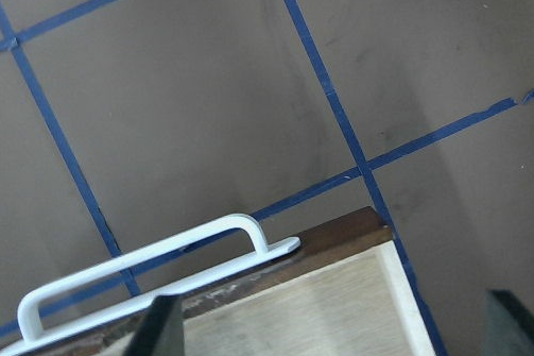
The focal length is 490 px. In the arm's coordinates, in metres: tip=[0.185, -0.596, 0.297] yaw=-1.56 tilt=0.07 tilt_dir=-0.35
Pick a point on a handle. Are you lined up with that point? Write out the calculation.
Handle: at (33, 333)
Where the gripper would land: (298, 174)
Error right in the picture ≈ -0.171 m
Error up in the picture ≈ -0.074 m
Picture right, in the arm's axes = (cos(yaw), sin(yaw)) = (cos(-1.56), sin(-1.56)) = (0.011, -1.000)
Picture up, in the arm's axes = (-sin(yaw), cos(yaw)) = (1.000, 0.011)
Move = error right * picture right + error up * picture up = -0.171 * (0.011, -1.000) + (-0.074) * (1.000, 0.011) = (-0.076, 0.170) m
Target = tip + move = (0.185, -0.596) + (-0.076, 0.170) = (0.109, -0.426) m
Distance to move = sqrt((-0.076)^2 + 0.170^2) = 0.186 m
Lined up (within 0.02 m)? 0.186 >= 0.02, so no
